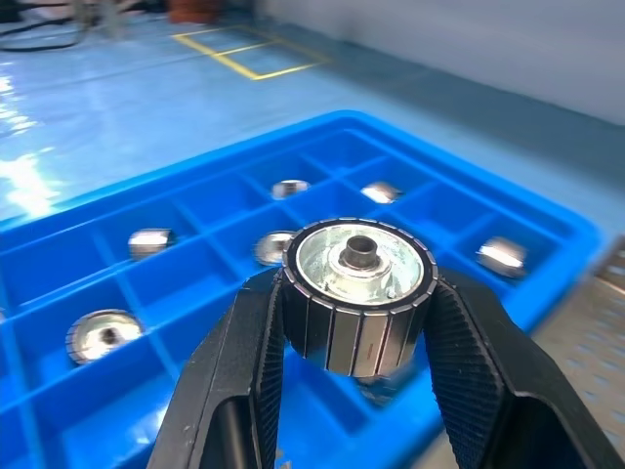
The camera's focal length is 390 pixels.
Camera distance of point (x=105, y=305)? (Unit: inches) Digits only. 8.8
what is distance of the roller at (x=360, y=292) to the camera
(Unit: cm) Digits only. 8.1
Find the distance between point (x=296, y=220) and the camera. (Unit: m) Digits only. 0.269
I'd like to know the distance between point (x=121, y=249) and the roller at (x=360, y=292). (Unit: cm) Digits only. 23.0
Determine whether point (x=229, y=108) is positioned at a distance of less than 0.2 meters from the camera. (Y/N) N
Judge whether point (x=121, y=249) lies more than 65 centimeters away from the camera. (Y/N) N
